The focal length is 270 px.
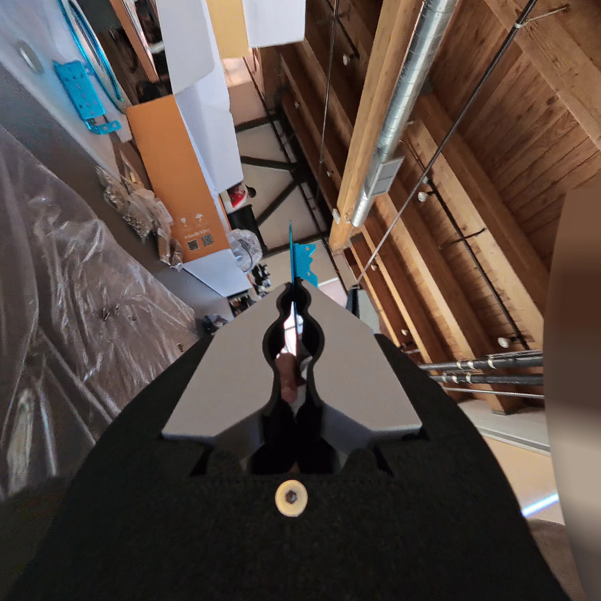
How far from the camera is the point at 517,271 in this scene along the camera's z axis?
2.653 metres

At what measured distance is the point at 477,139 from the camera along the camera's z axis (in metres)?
2.907

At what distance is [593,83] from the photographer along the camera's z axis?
171.4 centimetres

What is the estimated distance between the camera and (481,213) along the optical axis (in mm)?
2817

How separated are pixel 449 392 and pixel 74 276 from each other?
212.68 inches

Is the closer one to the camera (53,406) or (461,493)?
(461,493)

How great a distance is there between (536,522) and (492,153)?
11.346 ft

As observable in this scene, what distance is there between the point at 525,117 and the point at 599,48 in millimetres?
699

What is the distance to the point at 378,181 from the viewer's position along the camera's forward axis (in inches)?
149.04

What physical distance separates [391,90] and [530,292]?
2670 millimetres

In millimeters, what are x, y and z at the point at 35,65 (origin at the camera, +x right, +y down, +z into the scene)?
(-209, -184, 219)

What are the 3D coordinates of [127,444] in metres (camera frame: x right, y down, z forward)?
(-0.039, 0.033, 0.060)

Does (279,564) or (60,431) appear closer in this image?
(279,564)

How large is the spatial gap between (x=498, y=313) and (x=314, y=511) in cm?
418.0

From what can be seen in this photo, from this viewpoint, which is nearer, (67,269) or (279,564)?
(279,564)

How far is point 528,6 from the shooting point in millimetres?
1678

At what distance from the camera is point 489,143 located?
9.182 ft

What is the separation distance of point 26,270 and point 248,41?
1.370m

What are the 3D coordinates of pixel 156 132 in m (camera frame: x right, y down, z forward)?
(-0.240, -0.279, 0.461)

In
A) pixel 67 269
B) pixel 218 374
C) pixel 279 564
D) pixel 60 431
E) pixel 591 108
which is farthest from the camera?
pixel 591 108

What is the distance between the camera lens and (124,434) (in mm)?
63

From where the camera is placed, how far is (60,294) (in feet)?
0.537

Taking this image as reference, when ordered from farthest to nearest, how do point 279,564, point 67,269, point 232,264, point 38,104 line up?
point 232,264
point 38,104
point 67,269
point 279,564
